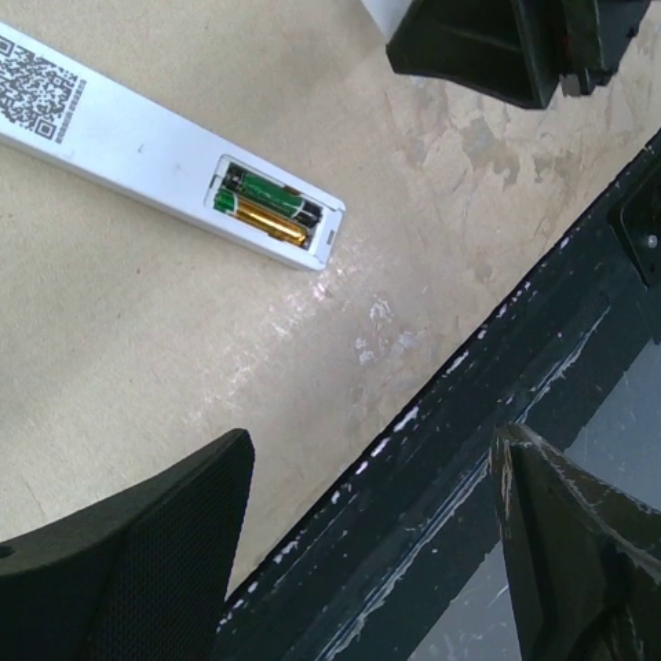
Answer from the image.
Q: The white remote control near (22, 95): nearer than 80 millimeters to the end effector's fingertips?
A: No
